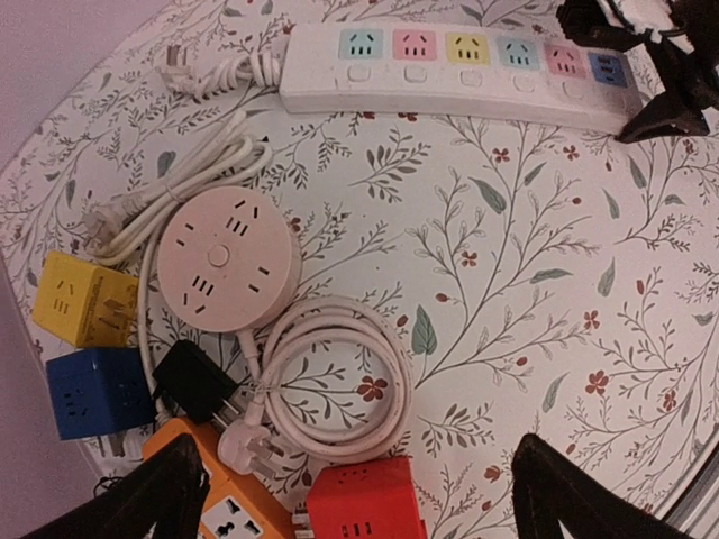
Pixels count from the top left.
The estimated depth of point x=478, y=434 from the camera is twenty-three centimetres.
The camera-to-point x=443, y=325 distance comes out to twenty-five centimetres.
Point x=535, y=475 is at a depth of eight centimetres.
